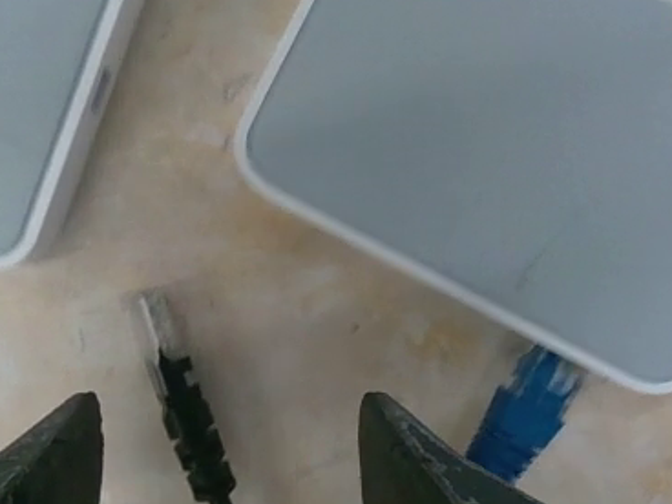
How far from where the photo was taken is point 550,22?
0.152m

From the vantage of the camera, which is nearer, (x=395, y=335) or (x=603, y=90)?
(x=603, y=90)

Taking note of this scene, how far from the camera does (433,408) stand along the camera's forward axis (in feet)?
0.586

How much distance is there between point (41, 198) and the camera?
142mm

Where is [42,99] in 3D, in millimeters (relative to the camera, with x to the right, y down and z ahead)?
(-53, -28, 140)

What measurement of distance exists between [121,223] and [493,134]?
78mm

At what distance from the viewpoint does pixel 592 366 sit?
15.9cm

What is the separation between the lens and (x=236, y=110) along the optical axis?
0.167 m

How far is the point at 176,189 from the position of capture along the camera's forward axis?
16.7cm

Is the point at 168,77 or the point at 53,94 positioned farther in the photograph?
the point at 168,77

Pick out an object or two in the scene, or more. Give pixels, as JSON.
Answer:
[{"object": "clear-tipped plug", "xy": [159, 322]}]

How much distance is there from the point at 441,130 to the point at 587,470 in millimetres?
89

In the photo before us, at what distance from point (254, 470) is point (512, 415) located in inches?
2.25

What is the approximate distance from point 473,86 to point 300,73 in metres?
0.032

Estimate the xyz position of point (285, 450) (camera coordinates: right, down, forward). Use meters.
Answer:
(-0.011, 0.044, 0.175)

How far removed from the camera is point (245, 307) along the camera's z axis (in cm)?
17.1

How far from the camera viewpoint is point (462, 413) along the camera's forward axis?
180 millimetres

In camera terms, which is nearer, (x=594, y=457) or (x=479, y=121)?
(x=479, y=121)
